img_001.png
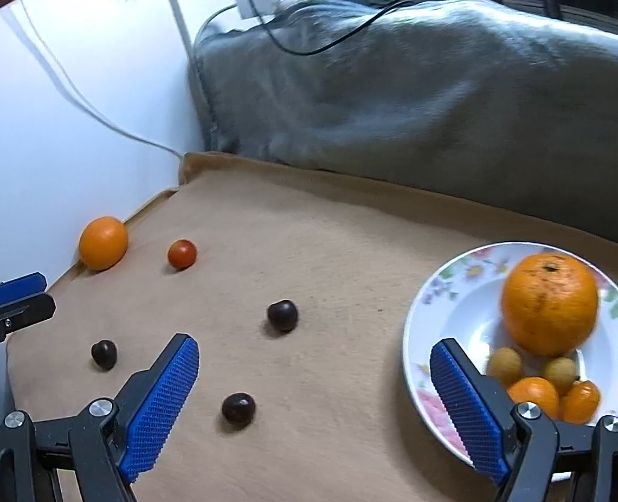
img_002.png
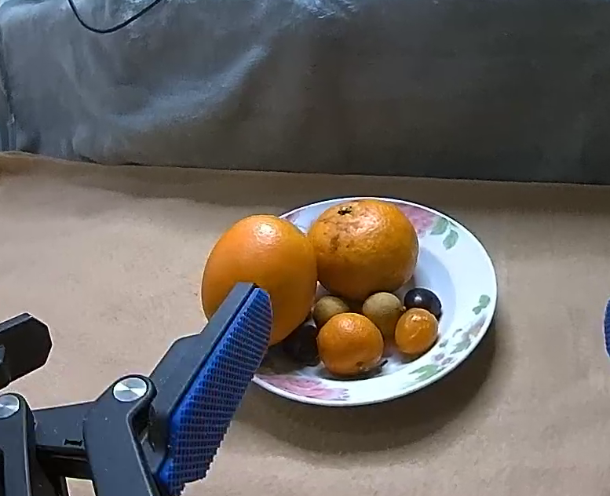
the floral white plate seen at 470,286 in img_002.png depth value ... 293 millimetres.
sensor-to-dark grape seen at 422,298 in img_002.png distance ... 295 millimetres.
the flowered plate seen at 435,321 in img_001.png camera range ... 209 millimetres.
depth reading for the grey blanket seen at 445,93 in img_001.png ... 236 millimetres.
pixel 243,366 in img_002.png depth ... 110 millimetres.
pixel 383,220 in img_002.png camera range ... 299 millimetres.
